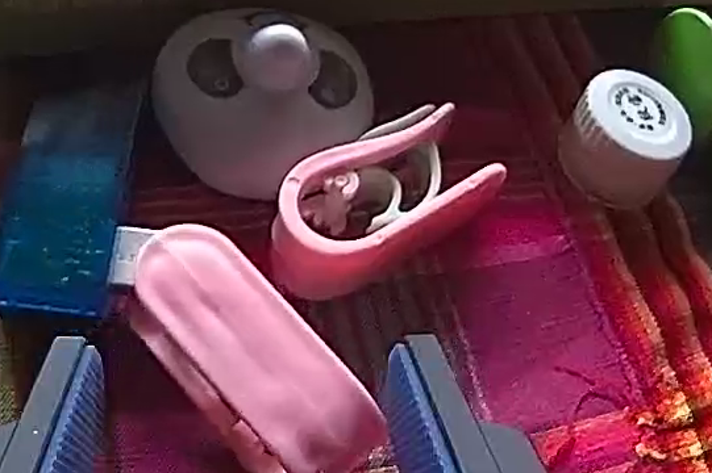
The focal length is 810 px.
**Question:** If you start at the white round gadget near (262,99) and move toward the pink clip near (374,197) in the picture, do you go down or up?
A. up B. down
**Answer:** B.

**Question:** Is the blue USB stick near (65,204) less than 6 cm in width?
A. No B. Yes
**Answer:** B.

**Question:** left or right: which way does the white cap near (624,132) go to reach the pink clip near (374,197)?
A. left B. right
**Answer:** A.

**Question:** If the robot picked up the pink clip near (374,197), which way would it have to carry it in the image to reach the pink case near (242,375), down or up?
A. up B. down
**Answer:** B.

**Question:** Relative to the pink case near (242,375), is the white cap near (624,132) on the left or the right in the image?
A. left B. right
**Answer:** B.

